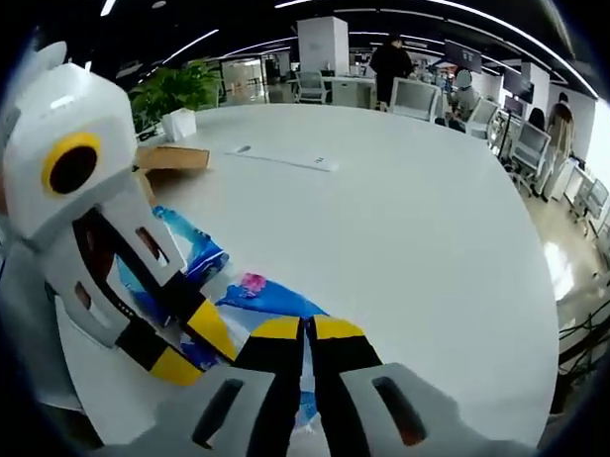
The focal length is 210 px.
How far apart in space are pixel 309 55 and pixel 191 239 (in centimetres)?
578.5

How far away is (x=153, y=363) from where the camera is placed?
0.067m

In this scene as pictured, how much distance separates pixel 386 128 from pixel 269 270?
0.575 m

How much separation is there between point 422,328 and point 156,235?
223 millimetres

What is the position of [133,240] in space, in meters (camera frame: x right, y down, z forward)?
(-0.091, 0.007, 0.082)

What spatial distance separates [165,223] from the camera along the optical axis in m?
0.240

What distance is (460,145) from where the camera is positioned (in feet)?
1.567

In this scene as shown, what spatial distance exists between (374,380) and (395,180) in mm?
347

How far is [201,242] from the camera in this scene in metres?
0.206

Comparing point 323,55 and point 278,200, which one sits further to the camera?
point 323,55

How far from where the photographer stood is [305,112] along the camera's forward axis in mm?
744

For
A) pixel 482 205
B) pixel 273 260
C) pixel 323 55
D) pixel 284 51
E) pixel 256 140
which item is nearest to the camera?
pixel 273 260

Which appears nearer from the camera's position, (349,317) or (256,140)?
(349,317)

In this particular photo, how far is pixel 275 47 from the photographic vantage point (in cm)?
433.6

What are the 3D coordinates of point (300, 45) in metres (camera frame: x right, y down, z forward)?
(-0.132, -4.705, 3.797)

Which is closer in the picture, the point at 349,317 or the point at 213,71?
the point at 349,317

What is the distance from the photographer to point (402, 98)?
1486mm

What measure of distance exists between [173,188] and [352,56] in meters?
6.314

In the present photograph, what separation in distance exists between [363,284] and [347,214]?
0.365 ft

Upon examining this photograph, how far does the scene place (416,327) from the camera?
16.0 cm

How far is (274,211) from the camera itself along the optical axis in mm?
298

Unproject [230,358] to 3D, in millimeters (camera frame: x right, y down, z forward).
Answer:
(-47, 83, 108)

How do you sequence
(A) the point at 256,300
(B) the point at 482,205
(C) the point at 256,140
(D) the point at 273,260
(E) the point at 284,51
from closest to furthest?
(A) the point at 256,300, (D) the point at 273,260, (B) the point at 482,205, (C) the point at 256,140, (E) the point at 284,51
